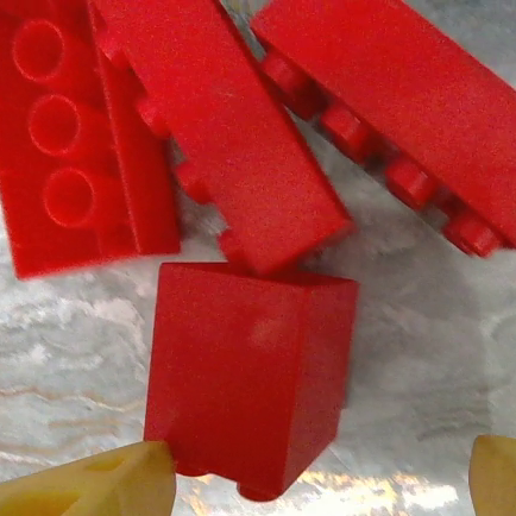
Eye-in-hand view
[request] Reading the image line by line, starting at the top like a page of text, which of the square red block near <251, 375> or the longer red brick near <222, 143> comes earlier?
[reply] the longer red brick
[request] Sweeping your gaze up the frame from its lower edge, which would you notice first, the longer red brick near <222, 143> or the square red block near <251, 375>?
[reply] the square red block
